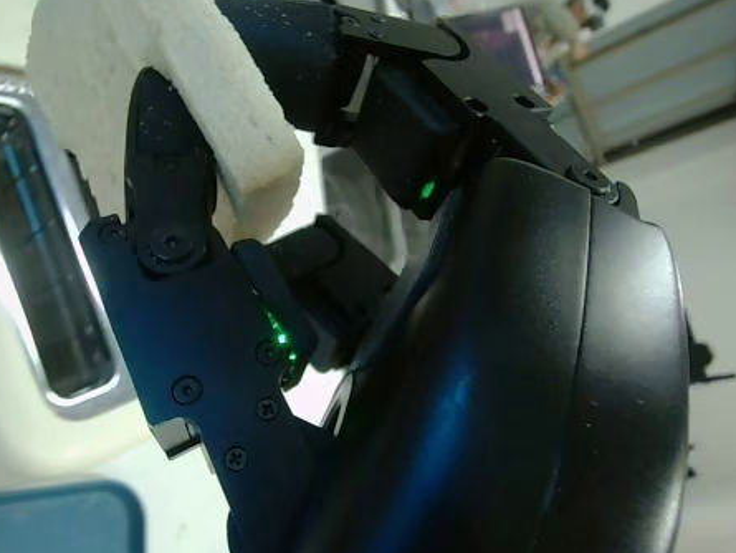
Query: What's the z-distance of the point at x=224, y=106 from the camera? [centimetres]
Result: Approx. 8.5 cm
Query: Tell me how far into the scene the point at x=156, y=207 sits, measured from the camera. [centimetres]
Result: Approx. 7.7 cm
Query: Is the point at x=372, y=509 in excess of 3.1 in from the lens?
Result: No
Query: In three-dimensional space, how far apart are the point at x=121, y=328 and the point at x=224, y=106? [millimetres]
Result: Approx. 42 mm
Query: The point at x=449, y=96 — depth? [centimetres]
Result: Approx. 10.1 cm
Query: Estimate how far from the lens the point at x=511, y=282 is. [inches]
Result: Approx. 2.6 in
